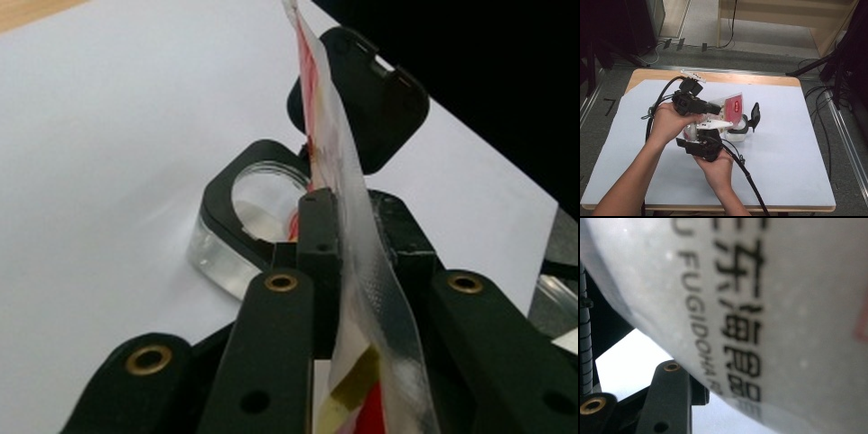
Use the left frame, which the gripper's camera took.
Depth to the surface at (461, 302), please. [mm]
68 mm
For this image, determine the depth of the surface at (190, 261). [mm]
284 mm
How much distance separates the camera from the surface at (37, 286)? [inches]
9.7 in
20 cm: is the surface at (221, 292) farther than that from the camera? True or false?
true
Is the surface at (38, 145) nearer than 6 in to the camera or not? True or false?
false
